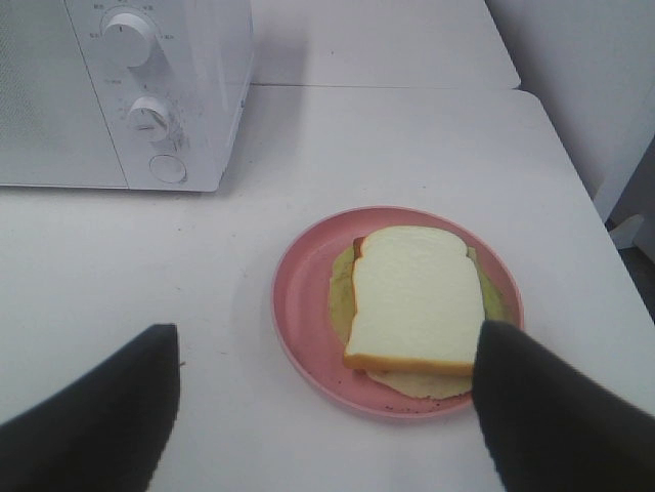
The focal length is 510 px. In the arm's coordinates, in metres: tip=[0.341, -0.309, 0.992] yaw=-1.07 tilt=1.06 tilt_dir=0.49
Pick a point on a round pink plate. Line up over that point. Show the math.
Round pink plate: at (302, 308)
Going straight down, the gripper lands: below the image
Offset right in the image ≈ -0.011 m
Offset up in the image ≈ 0.179 m
Image right, in the arm's axes = (cos(yaw), sin(yaw)) = (cos(-1.07), sin(-1.07)) = (0.480, -0.877)
Image up, in the arm's axes = (-sin(yaw), cos(yaw)) = (0.877, 0.480)
Move = offset right × image right + offset up × image up = -0.011 × (0.480, -0.877) + 0.179 × (0.877, 0.480) = (0.152, 0.096) m
New position = tip + move = (0.341, -0.309) + (0.152, 0.096) = (0.493, -0.213) m
Distance to move = √(0.152² + 0.096²) = 0.180 m
Lined up already (within 0.02 m)? 0.180 ≥ 0.02, so no
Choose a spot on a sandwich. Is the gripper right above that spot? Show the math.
Sandwich: at (415, 297)
Going straight down, the gripper lands: below the image
Offset right in the image ≈ 0.078 m
Offset up in the image ≈ 0.161 m
Image right, in the arm's axes = (cos(yaw), sin(yaw)) = (cos(-1.07), sin(-1.07)) = (0.480, -0.877)
Image up, in the arm's axes = (-sin(yaw), cos(yaw)) = (0.877, 0.480)
Move = offset right × image right + offset up × image up = 0.078 × (0.480, -0.877) + 0.161 × (0.877, 0.480) = (0.179, 0.009) m
New position = tip + move = (0.341, -0.309) + (0.179, 0.009) = (0.520, -0.300) m
Distance to move = √(0.179² + 0.009²) = 0.179 m
Lined up (within 0.02 m)? 0.179 ≥ 0.02, so no
